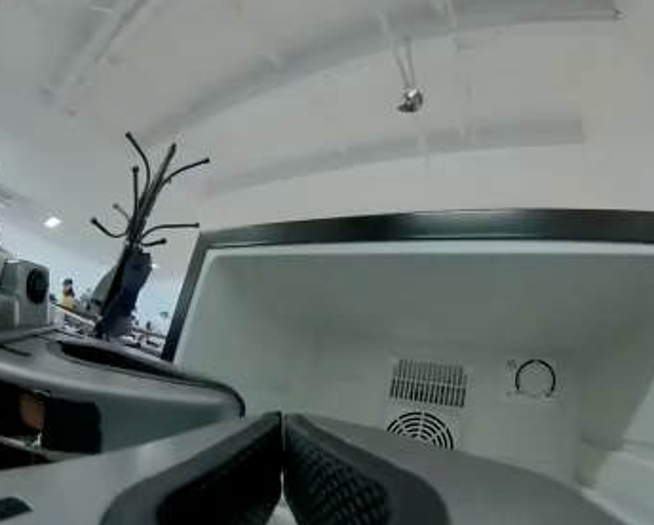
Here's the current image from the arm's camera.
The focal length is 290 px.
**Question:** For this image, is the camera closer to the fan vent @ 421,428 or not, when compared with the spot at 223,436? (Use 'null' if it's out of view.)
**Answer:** no

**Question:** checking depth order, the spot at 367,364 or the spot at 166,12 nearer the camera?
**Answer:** the spot at 367,364

